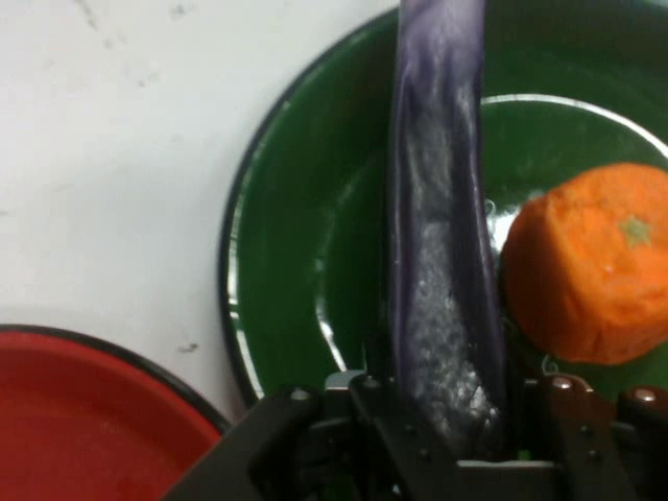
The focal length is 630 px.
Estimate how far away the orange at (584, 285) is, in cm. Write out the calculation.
Real span ~ 6.5 cm
Endpoints: (584, 171), (584, 362)
Apparent span = 362 - 171 = 191 px
Distance = focal length * real span / apparent span = 630 * 6.5 / 191 = 21.4 cm
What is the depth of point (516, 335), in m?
0.24
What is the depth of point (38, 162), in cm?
29.8
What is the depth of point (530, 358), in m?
0.24
